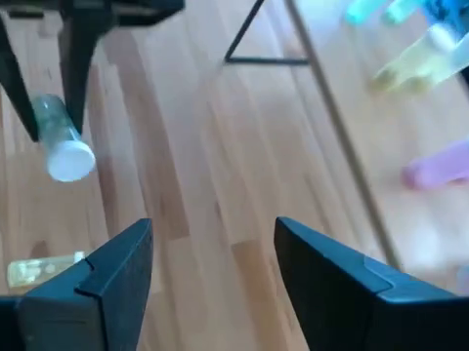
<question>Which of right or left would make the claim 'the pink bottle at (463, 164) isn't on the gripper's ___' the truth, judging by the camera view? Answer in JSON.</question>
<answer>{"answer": "left"}</answer>
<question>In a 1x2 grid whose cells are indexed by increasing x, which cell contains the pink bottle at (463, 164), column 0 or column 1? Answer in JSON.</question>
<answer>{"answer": "column 1"}</answer>
